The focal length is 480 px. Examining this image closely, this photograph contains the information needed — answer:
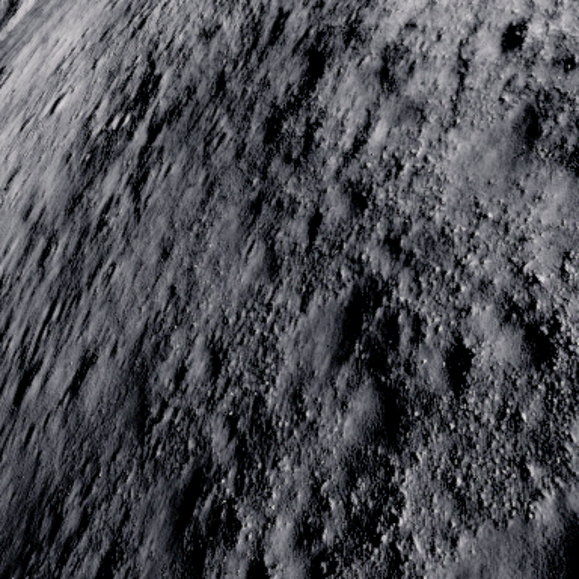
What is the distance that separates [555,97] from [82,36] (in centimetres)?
3144

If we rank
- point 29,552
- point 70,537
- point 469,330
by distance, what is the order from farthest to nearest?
point 29,552 → point 70,537 → point 469,330

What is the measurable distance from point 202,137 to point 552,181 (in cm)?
1012

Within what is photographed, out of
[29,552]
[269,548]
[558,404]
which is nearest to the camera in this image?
[558,404]

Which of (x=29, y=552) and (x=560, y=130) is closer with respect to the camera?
(x=560, y=130)

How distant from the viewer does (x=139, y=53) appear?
836 inches

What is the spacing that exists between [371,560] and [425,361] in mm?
2515

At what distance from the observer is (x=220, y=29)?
17.0 m

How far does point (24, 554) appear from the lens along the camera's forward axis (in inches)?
450

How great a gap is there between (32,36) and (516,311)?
49.3 m

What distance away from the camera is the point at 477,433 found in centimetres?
602

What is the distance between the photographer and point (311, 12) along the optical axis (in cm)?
1344

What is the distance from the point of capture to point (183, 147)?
14.5 m

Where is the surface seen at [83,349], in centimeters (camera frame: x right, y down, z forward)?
(-533, 145, 1321)

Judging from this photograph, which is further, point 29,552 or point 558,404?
point 29,552

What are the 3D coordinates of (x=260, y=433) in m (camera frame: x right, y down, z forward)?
(-0.45, 2.28, 8.24)

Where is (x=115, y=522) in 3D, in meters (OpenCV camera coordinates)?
(-3.19, 4.24, 9.75)

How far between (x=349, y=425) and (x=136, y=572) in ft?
15.4

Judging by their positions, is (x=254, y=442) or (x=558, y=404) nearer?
(x=558, y=404)

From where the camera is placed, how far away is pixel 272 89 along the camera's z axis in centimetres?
1270

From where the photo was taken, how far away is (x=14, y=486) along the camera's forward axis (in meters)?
12.8

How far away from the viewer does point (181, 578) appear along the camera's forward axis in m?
8.15

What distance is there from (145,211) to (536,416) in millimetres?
11700
